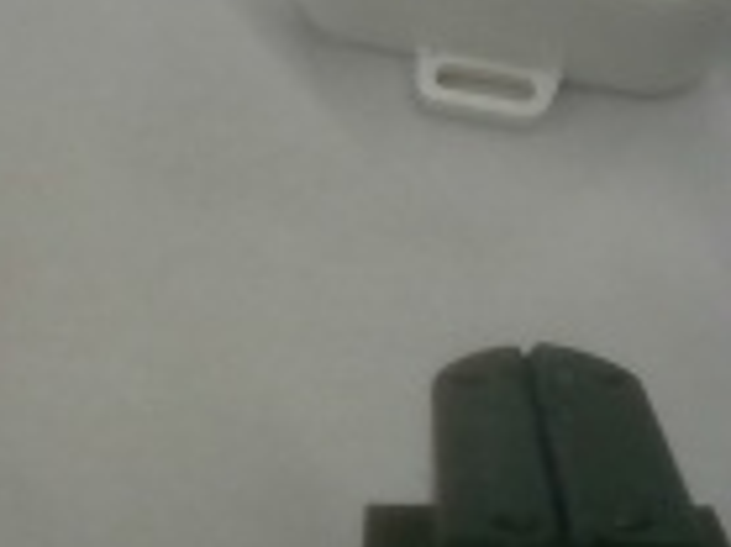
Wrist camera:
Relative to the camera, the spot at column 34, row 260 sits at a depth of 18.3 centimeters.
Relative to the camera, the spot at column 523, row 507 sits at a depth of 8.5 centimeters.
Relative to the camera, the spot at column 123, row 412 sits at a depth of 17.3 centimeters.
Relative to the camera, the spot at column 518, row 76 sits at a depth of 18.1 centimeters.
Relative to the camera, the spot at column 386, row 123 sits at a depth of 18.6 centimeters.
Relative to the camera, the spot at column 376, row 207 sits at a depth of 18.1 centimeters.
